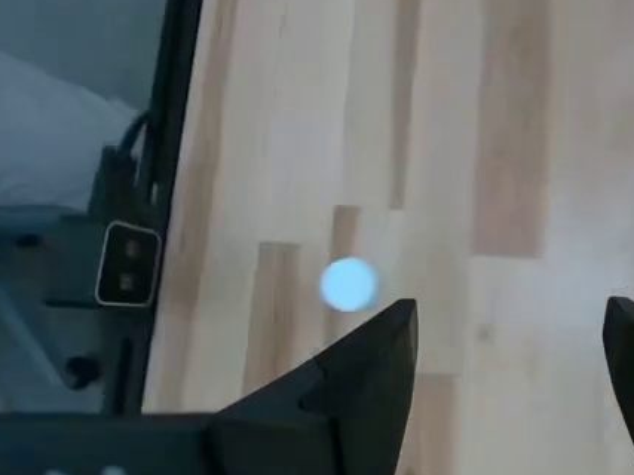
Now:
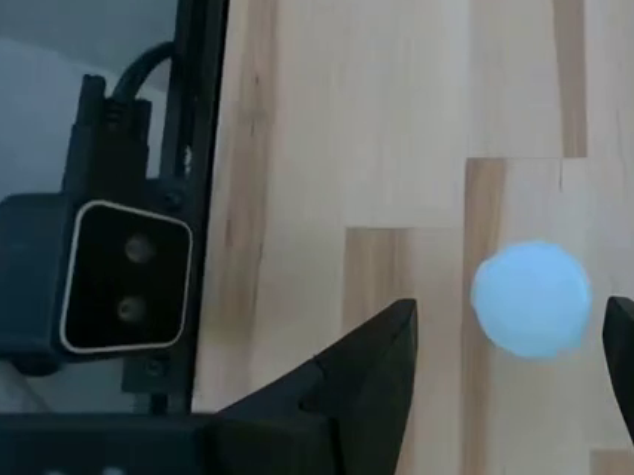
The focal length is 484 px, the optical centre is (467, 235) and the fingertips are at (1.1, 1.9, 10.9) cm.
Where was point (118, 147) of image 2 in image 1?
[122, 187]
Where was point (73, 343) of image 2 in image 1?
[101, 299]
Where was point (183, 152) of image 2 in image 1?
[151, 185]
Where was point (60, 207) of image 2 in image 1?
[96, 224]
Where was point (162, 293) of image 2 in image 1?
[142, 274]
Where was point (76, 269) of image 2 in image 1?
[104, 260]
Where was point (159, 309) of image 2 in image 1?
[140, 284]
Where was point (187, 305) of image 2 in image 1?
[155, 283]
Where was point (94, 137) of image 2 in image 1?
[107, 180]
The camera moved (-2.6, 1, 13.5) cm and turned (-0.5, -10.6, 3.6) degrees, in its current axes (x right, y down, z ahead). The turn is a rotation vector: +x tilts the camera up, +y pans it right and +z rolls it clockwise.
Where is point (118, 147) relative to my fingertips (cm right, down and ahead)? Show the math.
Match in image 1: (122, 187)
Lens distortion: small
Corrected for the turn = (122, 187) rotated by (0.5, 10.6, -3.6) degrees = (240, 205)
Disparity in x = 240 - 118 = 122 px
Pixels from centre = 240 - 467 = -227 px
Depth = (focal length * move right - pixels from centre * move ahead) / disparity = (484 * (-2.6) - (-227) * 13.5) / 122 = (-1258.4 - (-3064.5)) / 122 = 1806.1 / 122 = 14.8 cm
Right of the camera ≈ -10.9 cm
Down from the camera ≈ -2.7 cm
Offset = (right, down, depth) - fingertips = (-10.9, -2.7, 14.8) - (1.1, 1.9, 10.9) = (-12.0, -4.6, 3.9) cm
Is that point where the fingertips would close? no
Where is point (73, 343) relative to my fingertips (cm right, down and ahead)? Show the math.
Match in image 1: (101, 299)
Lens distortion: small
Corrected for the turn = (101, 299) rotated by (0.5, 10.6, -3.6) degrees = (230, 306)
Disparity in x = 230 - 73 = 157 px
Pixels from centre = 230 - 467 = -237 px
Depth = (focal length * move right - pixels from centre * move ahead) / disparity = (484 * (-2.6) - (-237) * 13.5) / 157 = (-1258.4 - (-3199.5)) / 157 = 1941.1 / 157 = 12.4 cm
Right of the camera ≈ -10.3 cm
Down from the camera ≈ 2.8 cm
Offset = (right, down, depth) - fingertips = (-10.3, 2.8, 12.4) - (1.1, 1.9, 10.9) = (-11.4, 0.9, 1.5) cm
Is that point where the fingertips would close? no
